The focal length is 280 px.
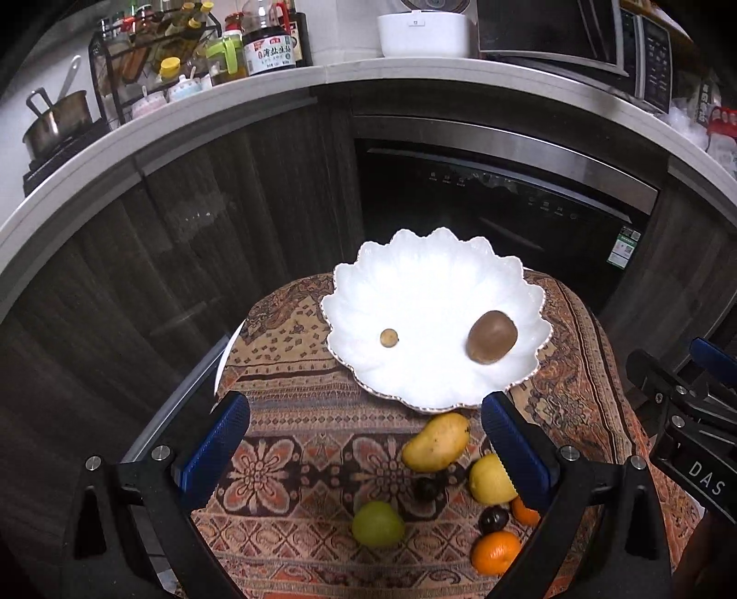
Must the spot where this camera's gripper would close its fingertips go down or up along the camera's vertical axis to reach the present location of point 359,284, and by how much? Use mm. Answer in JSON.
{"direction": "up", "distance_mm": 74}

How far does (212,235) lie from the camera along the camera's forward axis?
1.238 ft

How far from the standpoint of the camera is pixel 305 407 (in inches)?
12.70

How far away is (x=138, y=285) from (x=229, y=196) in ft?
0.632

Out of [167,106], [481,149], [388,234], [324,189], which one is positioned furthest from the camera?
[388,234]

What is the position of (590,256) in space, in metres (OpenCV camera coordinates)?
(0.423, -0.105, 0.400)

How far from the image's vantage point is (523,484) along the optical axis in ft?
0.217

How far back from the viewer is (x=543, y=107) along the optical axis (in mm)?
278

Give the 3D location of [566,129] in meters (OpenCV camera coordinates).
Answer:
(0.308, -0.281, 0.281)

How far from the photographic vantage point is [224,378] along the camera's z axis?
13.72 inches

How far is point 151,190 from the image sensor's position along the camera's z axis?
0.859 ft

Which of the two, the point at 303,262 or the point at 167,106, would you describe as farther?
the point at 303,262

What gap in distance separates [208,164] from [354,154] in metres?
0.319

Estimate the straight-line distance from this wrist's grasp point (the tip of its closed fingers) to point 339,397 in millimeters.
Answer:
208

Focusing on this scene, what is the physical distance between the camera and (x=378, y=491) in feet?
0.824

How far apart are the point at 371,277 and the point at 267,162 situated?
0.268 metres

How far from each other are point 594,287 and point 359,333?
1.577ft

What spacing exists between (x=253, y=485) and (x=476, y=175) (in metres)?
0.573

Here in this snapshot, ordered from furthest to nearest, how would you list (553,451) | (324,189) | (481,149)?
(324,189) → (481,149) → (553,451)

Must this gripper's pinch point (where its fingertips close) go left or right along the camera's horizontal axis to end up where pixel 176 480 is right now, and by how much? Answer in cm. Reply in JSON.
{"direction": "left", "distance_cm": 5.2}

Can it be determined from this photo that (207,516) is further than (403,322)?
No

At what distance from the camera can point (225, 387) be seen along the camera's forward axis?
1.115 ft

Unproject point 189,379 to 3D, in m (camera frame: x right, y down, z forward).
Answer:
(-0.308, 0.118, 0.421)

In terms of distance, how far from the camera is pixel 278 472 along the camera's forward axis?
0.265 meters

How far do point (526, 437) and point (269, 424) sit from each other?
0.303 m

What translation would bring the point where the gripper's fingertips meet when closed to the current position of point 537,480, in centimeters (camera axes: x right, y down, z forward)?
(5.0, 1.3, -7.1)
